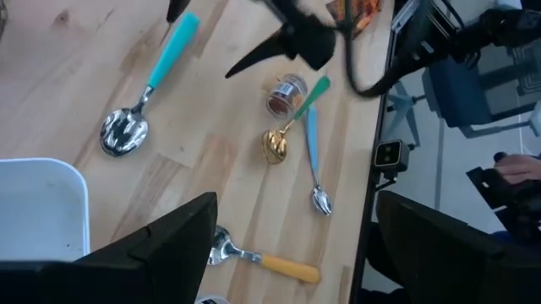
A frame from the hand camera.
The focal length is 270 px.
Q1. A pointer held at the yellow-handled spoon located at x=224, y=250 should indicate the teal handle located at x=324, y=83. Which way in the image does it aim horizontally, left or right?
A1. right

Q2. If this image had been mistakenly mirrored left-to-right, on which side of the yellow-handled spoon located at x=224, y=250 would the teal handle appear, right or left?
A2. left

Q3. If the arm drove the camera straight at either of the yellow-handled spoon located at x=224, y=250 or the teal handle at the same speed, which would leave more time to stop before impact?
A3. the teal handle

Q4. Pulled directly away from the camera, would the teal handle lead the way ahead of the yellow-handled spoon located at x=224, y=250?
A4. yes

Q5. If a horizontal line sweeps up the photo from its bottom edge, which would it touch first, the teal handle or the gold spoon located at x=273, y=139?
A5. the gold spoon

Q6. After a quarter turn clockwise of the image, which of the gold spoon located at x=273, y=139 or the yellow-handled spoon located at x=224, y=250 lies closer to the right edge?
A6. the gold spoon

